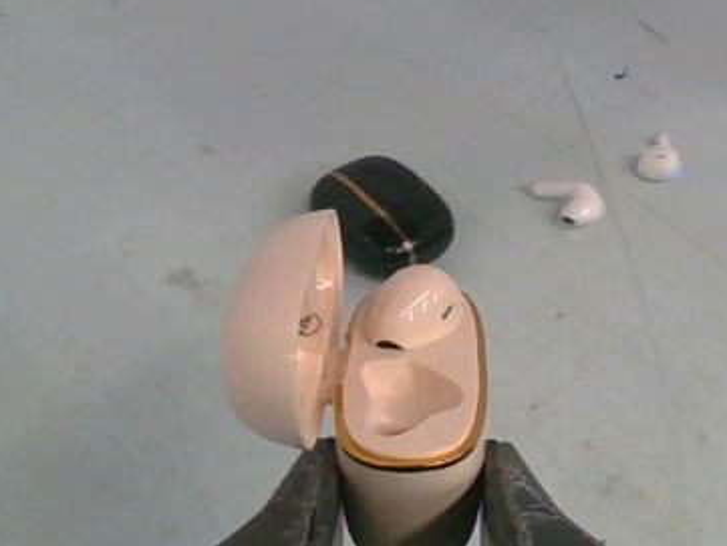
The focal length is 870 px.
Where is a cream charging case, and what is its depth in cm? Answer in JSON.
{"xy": [407, 395], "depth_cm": 13.0}
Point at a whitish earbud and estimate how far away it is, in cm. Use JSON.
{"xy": [413, 303], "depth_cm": 14.0}
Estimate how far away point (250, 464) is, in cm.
27.7
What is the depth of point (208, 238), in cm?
33.2
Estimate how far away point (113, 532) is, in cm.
25.8
